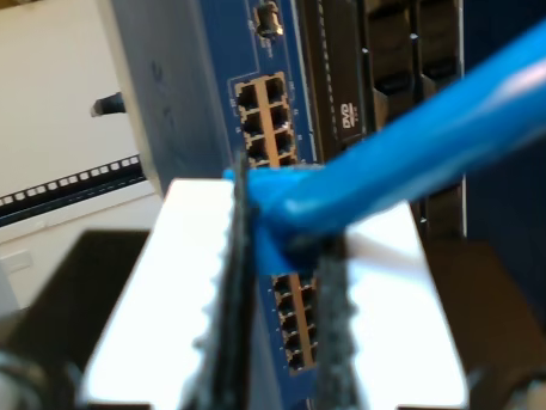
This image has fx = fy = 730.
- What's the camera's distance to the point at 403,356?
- 2.8 inches.
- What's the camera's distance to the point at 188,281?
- 3.3 inches.
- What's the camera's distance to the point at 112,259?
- 3.5 inches.
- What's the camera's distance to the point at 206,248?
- 3.6 inches.
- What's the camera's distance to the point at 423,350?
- 2.8 inches.
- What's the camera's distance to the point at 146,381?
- 2.7 inches.
